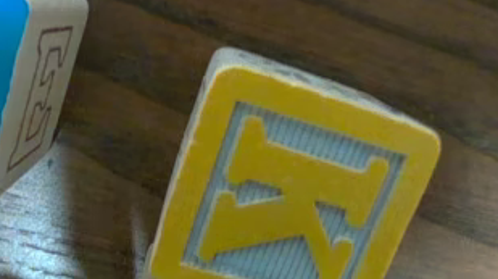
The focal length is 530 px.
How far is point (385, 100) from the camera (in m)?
0.09
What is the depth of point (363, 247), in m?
0.07
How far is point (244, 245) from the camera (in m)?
0.07
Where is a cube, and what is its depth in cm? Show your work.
Location: (303, 170)
Endpoints: (178, 158), (402, 235)
Apparent size = √((402 - 178)² + (235 - 158)²) = 237 px
Actual size ≈ 3.0 cm
Depth = focal length · actual size / apparent size = 530 · 3.0 / 237 = 6.7 cm
